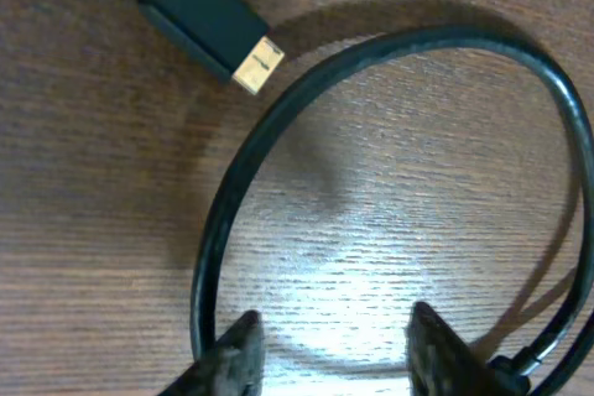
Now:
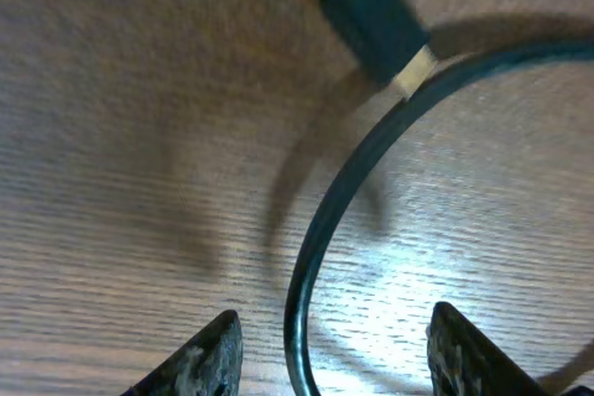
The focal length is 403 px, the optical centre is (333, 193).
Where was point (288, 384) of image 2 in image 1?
out of view
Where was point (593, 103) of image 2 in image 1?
[466, 85]
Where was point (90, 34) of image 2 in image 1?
out of view
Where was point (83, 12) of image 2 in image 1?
out of view
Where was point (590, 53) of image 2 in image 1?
[453, 38]
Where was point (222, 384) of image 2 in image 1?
on the gripper
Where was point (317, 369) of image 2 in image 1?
hidden
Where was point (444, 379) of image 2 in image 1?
on the gripper
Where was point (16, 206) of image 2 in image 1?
out of view
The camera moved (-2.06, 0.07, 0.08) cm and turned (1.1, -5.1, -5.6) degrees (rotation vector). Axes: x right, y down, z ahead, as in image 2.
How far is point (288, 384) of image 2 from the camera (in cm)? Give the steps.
Same point in image 1: out of view, so can't triangulate
Depth: about 12.5 cm
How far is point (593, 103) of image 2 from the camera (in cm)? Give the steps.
Same point in image 1: (466, 85)
Lens distortion: small
Without the rotation = (466, 85) rotated by (-1.1, 5.1, 5.6) degrees = (516, 105)
Disparity in x = 516 - 593 = -77 px
Pixels from centre = 516 - 333 = 183 px
Depth = (focal length * move right - pixels from centre * move ahead) / disparity = (403 * (-2.06) - 183 * 0.08) / (-77) = (-830.18 - 14.64) / (-77) = -844.82 / (-77) = 11.0 cm
